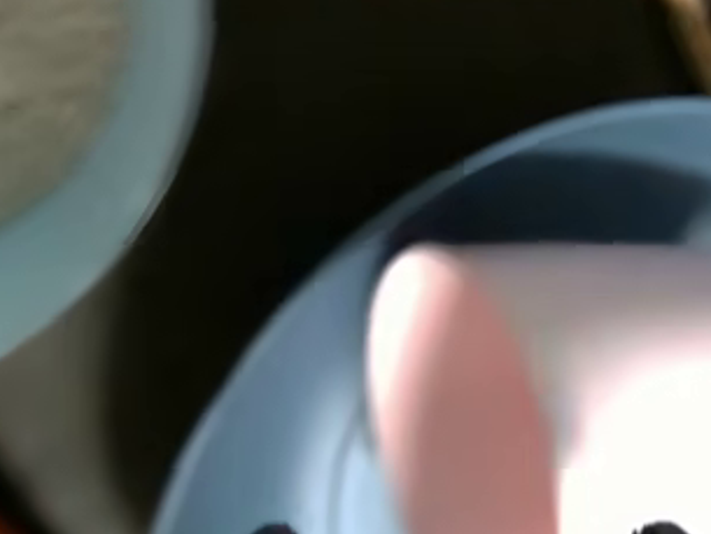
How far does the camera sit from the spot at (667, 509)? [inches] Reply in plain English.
The spot at (667, 509) sits 4.5 in from the camera.
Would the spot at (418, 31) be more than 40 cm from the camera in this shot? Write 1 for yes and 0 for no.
0
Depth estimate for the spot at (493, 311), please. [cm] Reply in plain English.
From where the picture was taken, the spot at (493, 311) is about 11.2 cm away.
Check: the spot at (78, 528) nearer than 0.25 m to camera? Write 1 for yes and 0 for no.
1
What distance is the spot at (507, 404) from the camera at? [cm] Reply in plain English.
In this image, the depth of the spot at (507, 404) is roughly 11.2 cm.
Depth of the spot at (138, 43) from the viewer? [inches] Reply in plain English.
The camera sees the spot at (138, 43) at a depth of 5.9 in.
